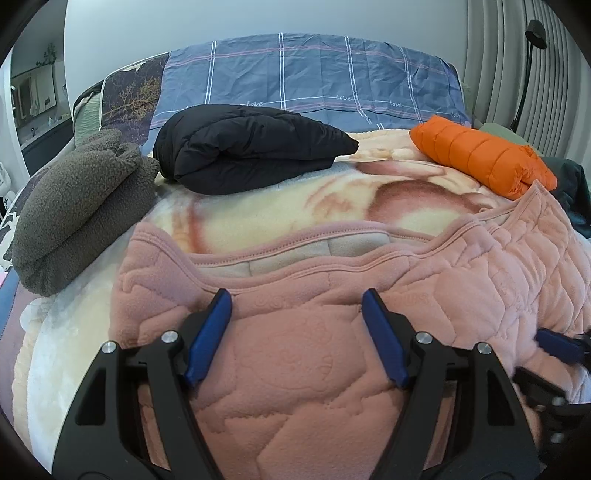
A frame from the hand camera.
How long would a straight line from point x=313, y=93 to the pink quilted fleece garment at x=332, y=369 be? Tell me briefly. Answer: Around 37.6 in, point to point.
i need the depth for point x=386, y=127
Tell me briefly. Answer: 31.3 in.
Say the depth of the pink quilted fleece garment at x=332, y=369. Tell me briefly. Answer: About 3.4 in from the camera.
Distance from camera to point x=313, y=93: does it exceed 20 in? Answer: Yes.
